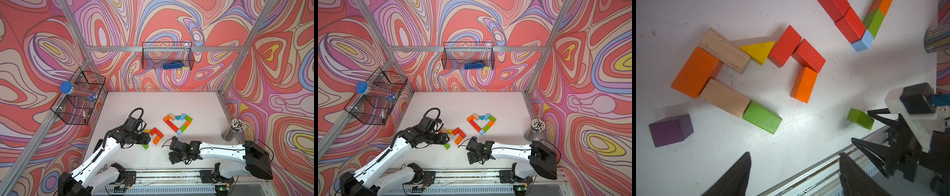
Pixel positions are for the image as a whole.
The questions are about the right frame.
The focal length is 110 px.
How far forward until the jaws are level with the purple cube at pixel (669, 130)?
[a] 2 cm [b] 5 cm
-> [b] 5 cm
Sideways and up-down adjustment to point the claw at the yellow wedge at pixel (759, 51)?
[a] right: 5 cm, then down: 7 cm [b] left: 5 cm, then up: 7 cm [c] left: 5 cm, then down: 7 cm [d] right: 5 cm, then up: 7 cm
-> [b] left: 5 cm, then up: 7 cm
Please say whether the orange brick at pixel (804, 84) lies to the right of the robot's hand.
[a] Yes [b] No
-> [a] Yes
How much more forward travel do the fingers need to be level with the yellow wedge at pixel (759, 51)?
[a] 34 cm [b] 7 cm [c] 20 cm [d] 12 cm
-> [d] 12 cm
Along the approach direction, how far must the gripper still advance to reach the green brick at pixel (762, 116)?
[a] 6 cm [b] 9 cm
-> [b] 9 cm
What is the forward (approach-axis) distance from the jaw tips to the orange brick at pixel (804, 84)?
[a] 79 cm [b] 13 cm [c] 24 cm [d] 43 cm
-> [b] 13 cm
Check whether the end effector's approach axis comes within 3 cm of the green brick at pixel (762, 116).
[a] No [b] Yes
-> [a] No
I need to line up with the purple cube at pixel (669, 130). How far sideways?
[a] left: 16 cm [b] right: 16 cm
-> [a] left: 16 cm
